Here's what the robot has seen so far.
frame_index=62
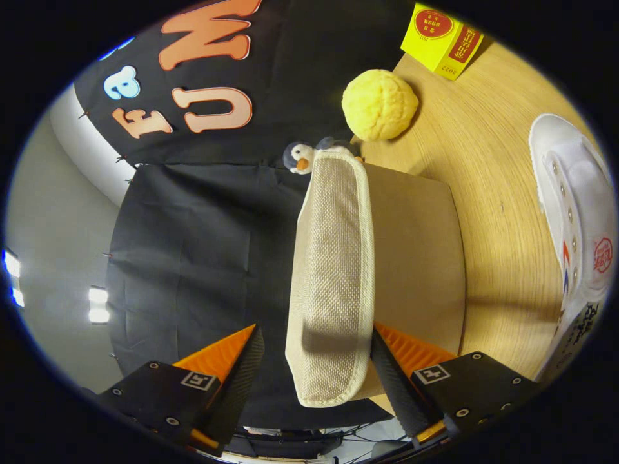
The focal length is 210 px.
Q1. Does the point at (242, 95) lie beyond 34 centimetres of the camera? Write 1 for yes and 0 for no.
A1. 1

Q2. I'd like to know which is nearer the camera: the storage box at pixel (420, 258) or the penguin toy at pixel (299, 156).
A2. the storage box

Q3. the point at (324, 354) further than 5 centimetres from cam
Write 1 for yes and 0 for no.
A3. 1

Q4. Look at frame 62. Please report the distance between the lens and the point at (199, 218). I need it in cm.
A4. around 99.0 centimetres

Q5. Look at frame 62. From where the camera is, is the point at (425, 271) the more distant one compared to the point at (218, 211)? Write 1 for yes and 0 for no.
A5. 0

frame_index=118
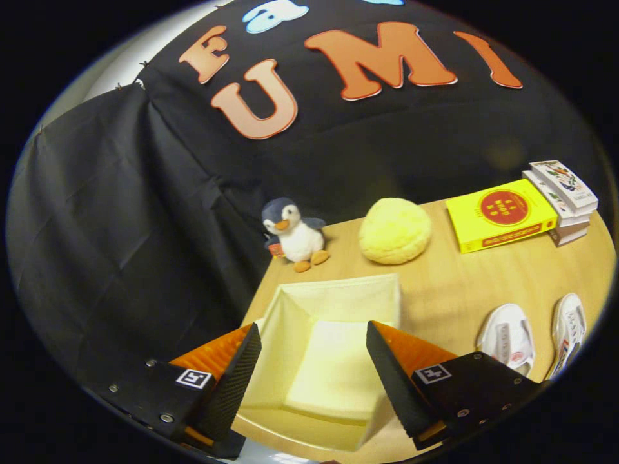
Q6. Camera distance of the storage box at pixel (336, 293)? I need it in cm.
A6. around 29.6 centimetres

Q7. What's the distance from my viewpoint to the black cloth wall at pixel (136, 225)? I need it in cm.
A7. around 62.6 centimetres

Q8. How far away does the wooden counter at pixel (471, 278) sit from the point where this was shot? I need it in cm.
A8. around 31.5 centimetres

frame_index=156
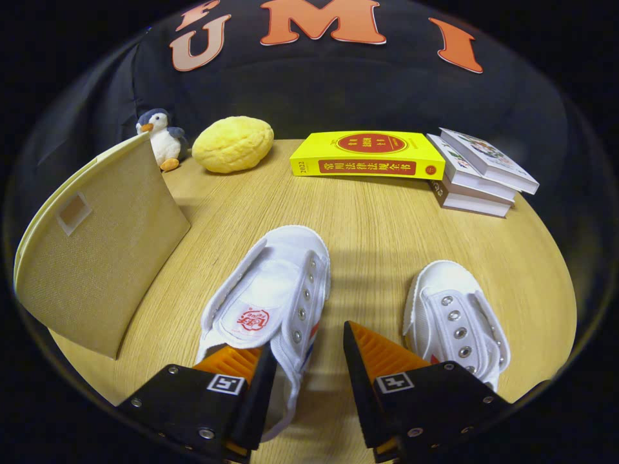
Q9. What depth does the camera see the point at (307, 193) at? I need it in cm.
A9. around 34.2 centimetres

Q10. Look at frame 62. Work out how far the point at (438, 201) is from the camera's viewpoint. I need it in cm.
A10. around 20.6 centimetres

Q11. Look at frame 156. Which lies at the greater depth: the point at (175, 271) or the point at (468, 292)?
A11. the point at (175, 271)

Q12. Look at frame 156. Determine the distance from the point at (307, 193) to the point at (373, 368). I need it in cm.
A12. around 30.5 centimetres

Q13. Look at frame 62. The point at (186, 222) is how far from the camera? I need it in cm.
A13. around 98.0 centimetres

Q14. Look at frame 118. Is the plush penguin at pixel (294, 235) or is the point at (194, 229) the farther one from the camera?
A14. the point at (194, 229)

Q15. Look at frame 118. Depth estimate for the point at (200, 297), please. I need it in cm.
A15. around 80.2 centimetres

